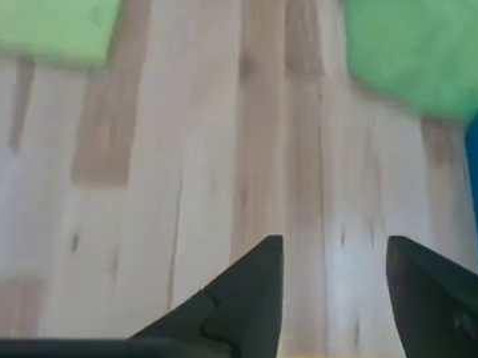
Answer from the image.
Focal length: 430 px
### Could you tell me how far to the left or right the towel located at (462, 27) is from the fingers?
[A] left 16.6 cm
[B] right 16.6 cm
[B] right 16.6 cm

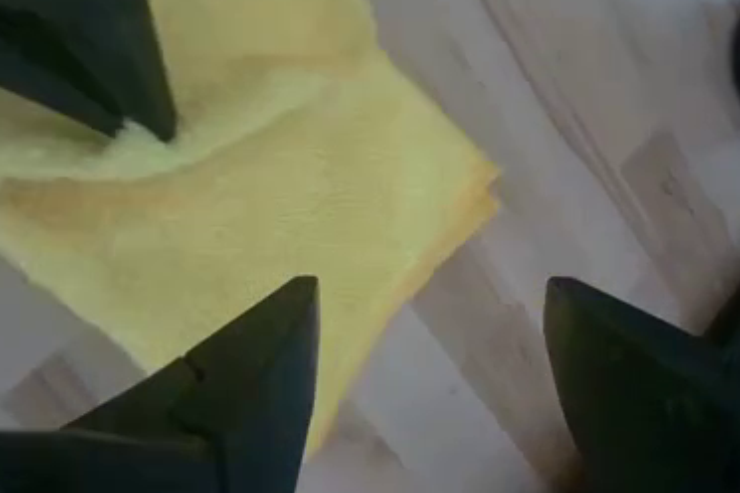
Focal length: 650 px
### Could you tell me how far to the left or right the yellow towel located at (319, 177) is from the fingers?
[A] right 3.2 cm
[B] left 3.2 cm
[B] left 3.2 cm

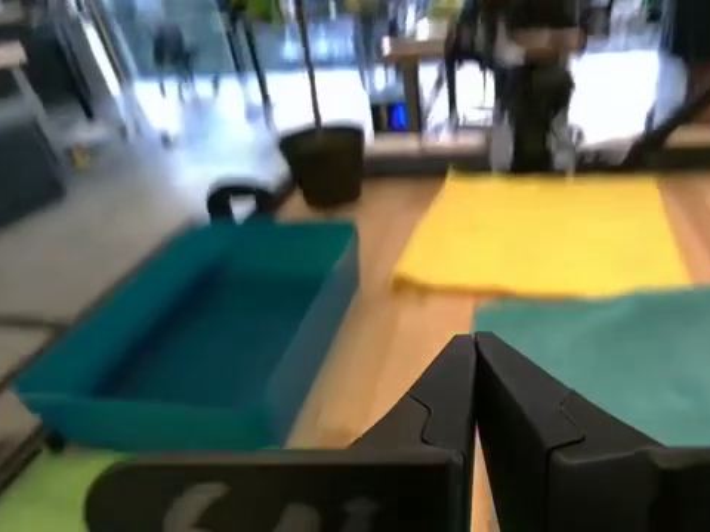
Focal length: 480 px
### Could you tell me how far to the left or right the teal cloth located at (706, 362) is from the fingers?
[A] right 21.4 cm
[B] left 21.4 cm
[A] right 21.4 cm

